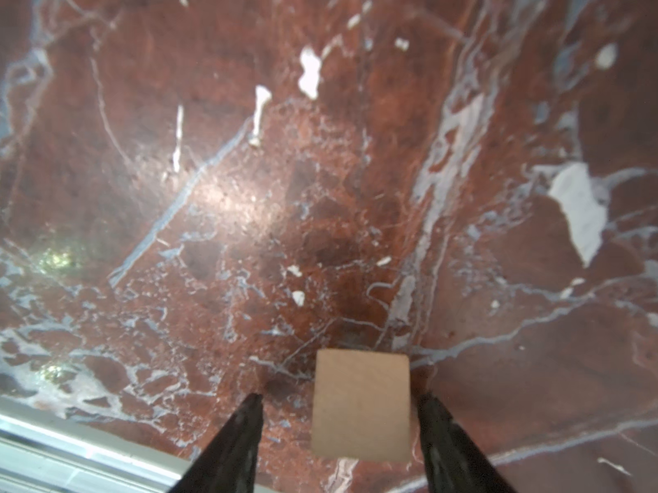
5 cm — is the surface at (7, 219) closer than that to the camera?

No.

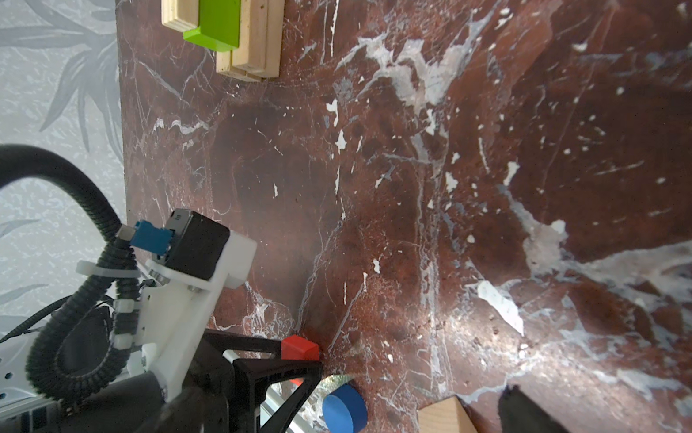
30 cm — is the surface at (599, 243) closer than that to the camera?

Yes.

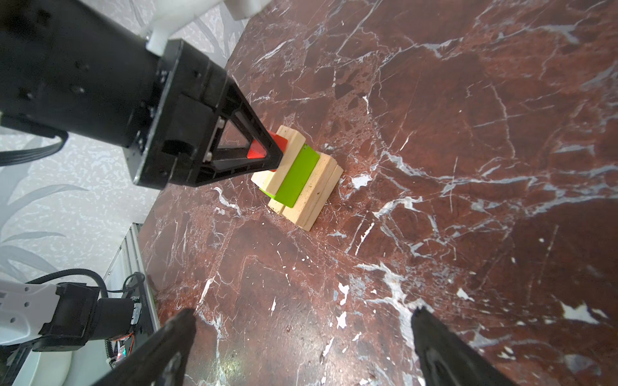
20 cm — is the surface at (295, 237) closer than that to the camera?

No.

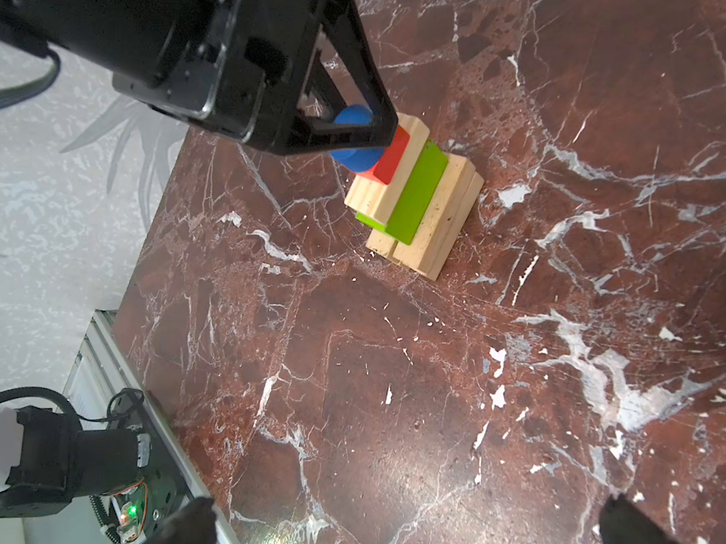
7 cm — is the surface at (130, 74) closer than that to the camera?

No.

